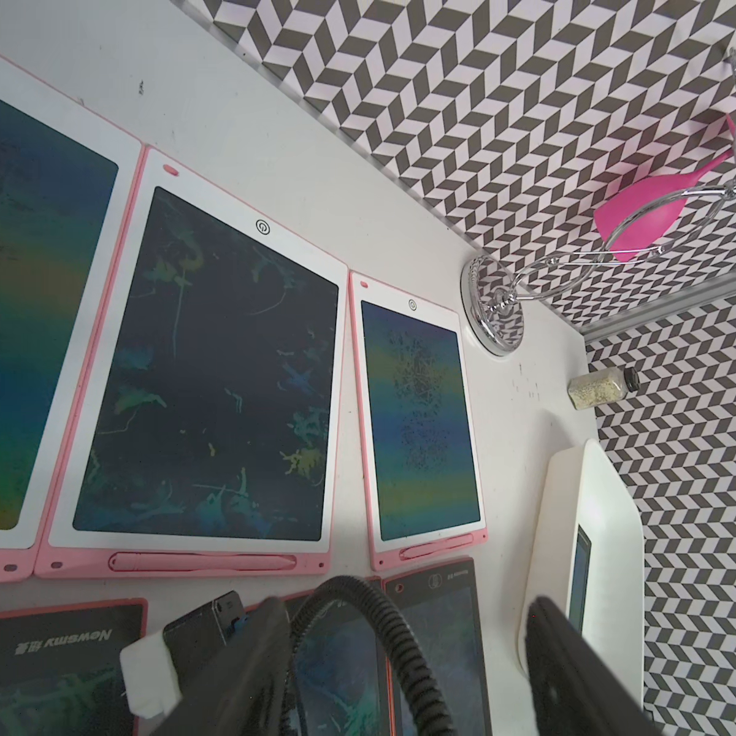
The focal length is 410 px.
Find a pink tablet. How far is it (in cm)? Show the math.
Position in the image: (197, 468)
Edges: (179, 576), (267, 219)
Apparent span = √((267 - 179)² + (576 - 219)²) = 368 px
True span ≈ 28.9 cm
Depth = focal length × true span / apparent span = 410 × 28.9 / 368 = 32.2 cm
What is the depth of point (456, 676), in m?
0.425
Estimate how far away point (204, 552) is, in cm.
28.6
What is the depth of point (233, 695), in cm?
6.3
